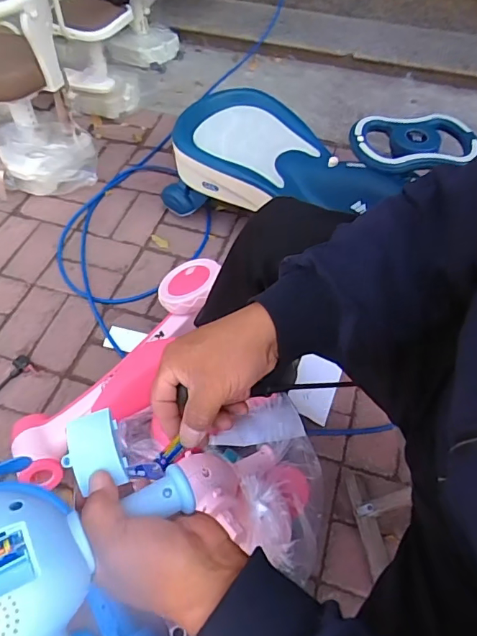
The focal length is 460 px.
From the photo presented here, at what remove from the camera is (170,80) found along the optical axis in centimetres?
167.1

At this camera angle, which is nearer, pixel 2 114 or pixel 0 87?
pixel 0 87

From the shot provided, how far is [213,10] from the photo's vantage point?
1.86 meters

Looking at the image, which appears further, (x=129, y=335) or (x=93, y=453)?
(x=129, y=335)

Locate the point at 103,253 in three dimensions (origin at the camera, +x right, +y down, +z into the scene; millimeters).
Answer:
(-350, -167, 1197)

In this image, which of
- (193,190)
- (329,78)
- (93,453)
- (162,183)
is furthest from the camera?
(329,78)

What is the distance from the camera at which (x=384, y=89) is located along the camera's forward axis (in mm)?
1633

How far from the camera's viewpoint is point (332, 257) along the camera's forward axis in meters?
0.41

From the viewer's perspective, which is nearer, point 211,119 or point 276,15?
point 211,119

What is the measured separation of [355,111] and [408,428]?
1351mm

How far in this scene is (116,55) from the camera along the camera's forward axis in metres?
1.64

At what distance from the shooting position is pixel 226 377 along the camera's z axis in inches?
14.95

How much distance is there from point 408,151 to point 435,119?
12.5 centimetres

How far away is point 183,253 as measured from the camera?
1208 mm

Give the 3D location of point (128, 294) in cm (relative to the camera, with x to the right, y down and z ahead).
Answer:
(-26.6, -5.7, 112.2)

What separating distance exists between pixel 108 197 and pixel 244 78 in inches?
30.65

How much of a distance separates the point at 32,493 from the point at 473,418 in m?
0.31

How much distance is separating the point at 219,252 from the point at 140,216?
10.29 inches

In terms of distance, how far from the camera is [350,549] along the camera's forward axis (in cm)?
80.5

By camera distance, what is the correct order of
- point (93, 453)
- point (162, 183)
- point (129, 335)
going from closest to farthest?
point (93, 453), point (129, 335), point (162, 183)

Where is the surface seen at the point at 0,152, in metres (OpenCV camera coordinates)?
(-0.651, -0.452, 1.256)

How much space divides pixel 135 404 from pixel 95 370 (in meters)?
0.19

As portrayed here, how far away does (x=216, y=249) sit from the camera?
1.22 metres
